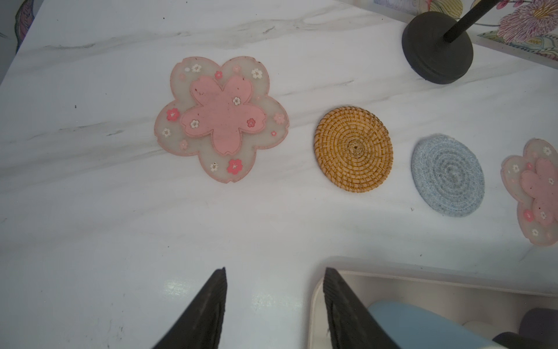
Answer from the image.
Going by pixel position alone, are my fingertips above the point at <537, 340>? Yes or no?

Yes

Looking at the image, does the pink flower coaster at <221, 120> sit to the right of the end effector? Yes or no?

No

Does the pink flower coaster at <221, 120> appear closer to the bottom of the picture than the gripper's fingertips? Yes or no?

No

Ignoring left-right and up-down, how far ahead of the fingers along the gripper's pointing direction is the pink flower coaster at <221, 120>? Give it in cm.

17.5

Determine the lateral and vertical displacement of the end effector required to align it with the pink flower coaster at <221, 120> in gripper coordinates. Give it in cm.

6.2 left and 3.1 up

